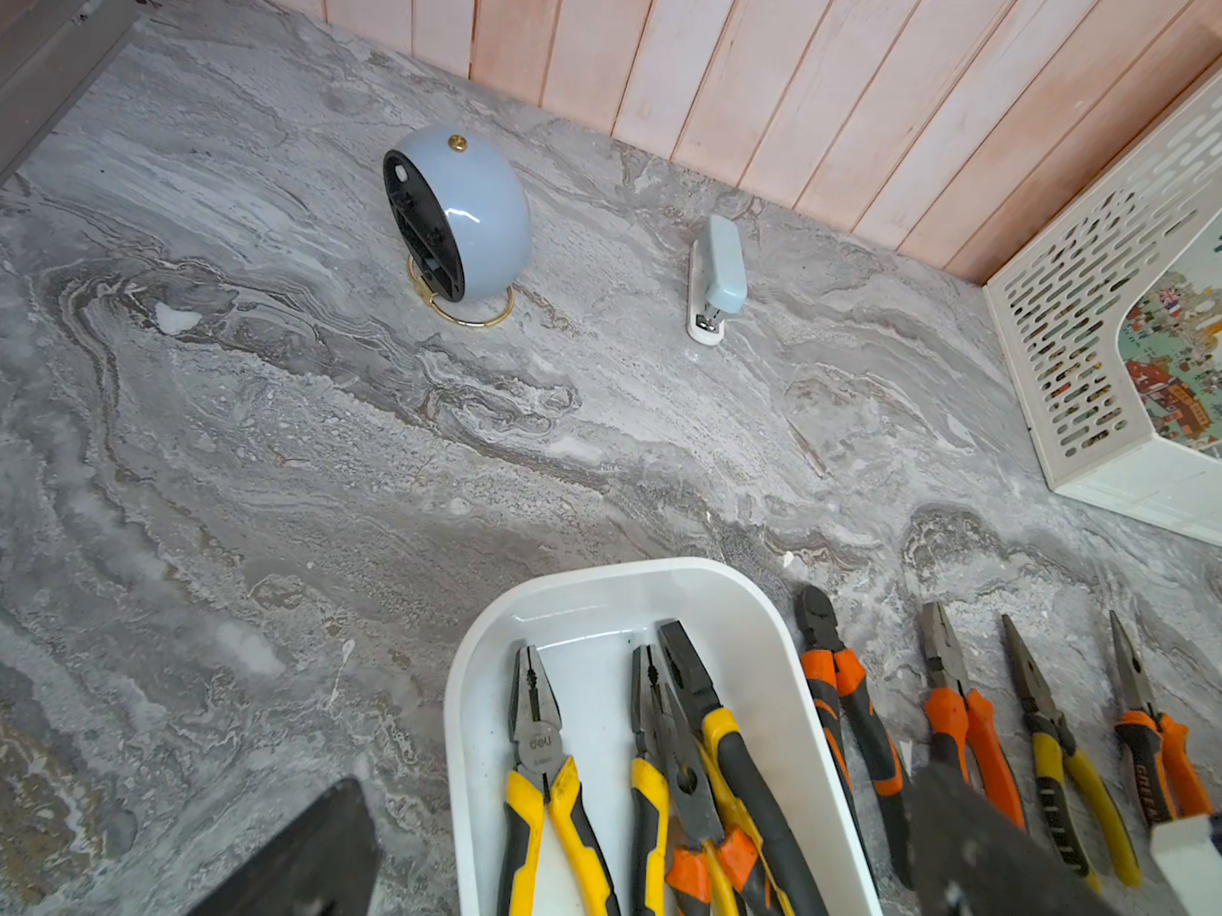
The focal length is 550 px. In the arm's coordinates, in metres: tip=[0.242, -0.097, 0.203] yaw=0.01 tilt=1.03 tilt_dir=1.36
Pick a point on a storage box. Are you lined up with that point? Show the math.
Storage box: pixel (599, 659)
Going straight down, the gripper lands at: (500, 810)
Error right in the image ≈ 0.044 m
Error up in the image ≈ 0.066 m
Image right, in the arm's axes = (cos(yaw), sin(yaw)) = (cos(0.01), sin(0.01)) = (1.000, 0.010)
Image up, in the arm's axes = (-sin(yaw), cos(yaw)) = (-0.010, 1.000)
Move = error right * image right + error up * image up = 0.044 * (1.000, 0.010) + 0.066 * (-0.010, 1.000) = (0.043, 0.066) m
Target = tip + move = (0.242, -0.097) + (0.043, 0.066) = (0.285, -0.031) m
Length of the move = sqrt(0.043^2 + 0.066^2) = 0.079 m
Lined up (within 0.02 m)? 0.079 >= 0.02, so no
